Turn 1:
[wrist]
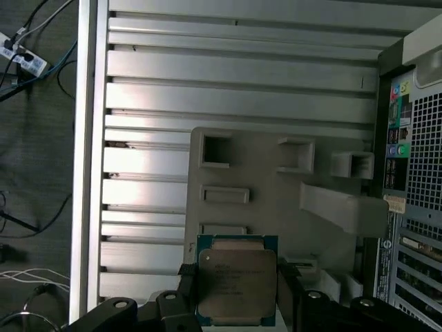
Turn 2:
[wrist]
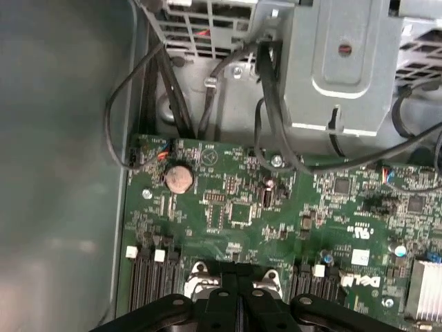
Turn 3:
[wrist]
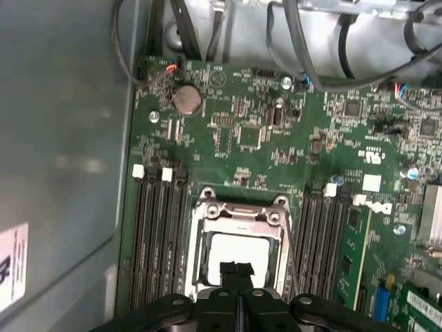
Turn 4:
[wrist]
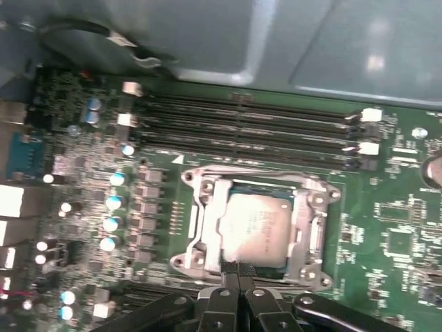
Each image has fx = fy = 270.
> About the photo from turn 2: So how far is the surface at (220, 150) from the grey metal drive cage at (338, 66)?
Approximately 10.6 cm
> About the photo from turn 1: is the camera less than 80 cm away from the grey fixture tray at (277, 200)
Yep
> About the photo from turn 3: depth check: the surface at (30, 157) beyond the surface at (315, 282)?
Nope
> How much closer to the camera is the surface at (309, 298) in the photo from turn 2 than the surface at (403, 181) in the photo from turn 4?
6.9 cm
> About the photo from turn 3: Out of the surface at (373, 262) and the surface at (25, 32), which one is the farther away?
The surface at (373, 262)
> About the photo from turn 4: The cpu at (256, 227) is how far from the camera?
Approximately 17.1 cm
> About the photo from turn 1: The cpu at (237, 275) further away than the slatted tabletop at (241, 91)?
Nope
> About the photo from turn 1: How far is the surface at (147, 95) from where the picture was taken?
Approximately 33.7 cm
